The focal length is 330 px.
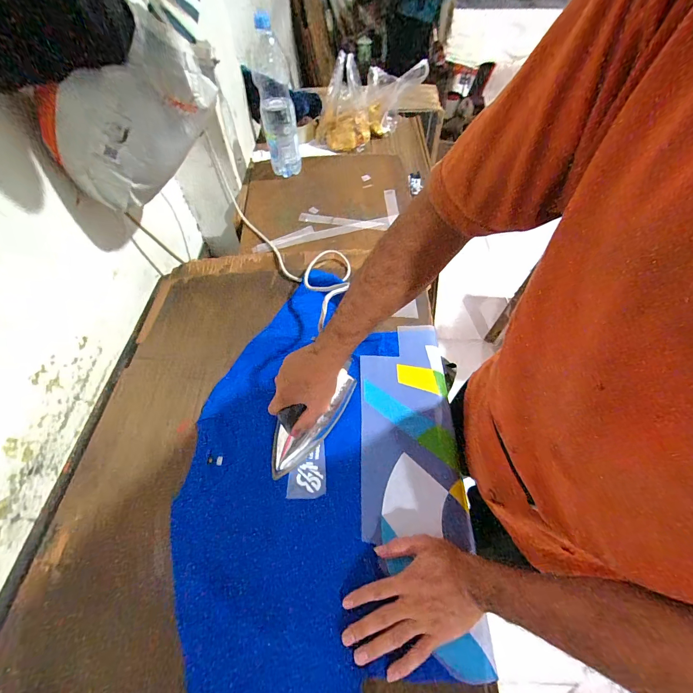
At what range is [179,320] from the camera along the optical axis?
0.710 m

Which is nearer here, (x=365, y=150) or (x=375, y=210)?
(x=375, y=210)

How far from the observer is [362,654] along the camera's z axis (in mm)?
399

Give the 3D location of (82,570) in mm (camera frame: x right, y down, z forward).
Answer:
(-377, 320, 476)

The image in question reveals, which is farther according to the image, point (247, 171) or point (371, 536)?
point (247, 171)

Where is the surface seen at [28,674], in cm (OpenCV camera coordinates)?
(-38.4, 39.6, 40.2)

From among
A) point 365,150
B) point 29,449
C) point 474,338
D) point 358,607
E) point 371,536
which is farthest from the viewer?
point 474,338

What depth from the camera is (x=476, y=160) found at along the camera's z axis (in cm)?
28.6

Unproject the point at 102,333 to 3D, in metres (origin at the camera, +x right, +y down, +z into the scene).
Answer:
(-0.501, -0.027, 0.683)

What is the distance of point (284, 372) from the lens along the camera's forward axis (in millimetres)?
497

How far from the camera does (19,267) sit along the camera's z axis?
0.517 m

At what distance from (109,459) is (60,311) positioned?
0.909 ft

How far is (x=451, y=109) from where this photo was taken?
2.315 m

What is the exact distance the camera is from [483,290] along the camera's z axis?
1.773 metres

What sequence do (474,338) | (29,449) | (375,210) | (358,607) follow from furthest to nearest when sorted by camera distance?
(474,338)
(375,210)
(29,449)
(358,607)

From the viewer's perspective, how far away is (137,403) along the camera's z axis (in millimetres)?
610

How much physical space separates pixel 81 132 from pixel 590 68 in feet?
2.175

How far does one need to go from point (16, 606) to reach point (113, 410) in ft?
0.913

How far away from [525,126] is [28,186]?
72.9 centimetres

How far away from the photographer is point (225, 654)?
416 mm

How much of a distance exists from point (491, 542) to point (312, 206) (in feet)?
2.806

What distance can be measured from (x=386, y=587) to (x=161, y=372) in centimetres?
54.0

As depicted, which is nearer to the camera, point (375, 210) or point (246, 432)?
point (246, 432)
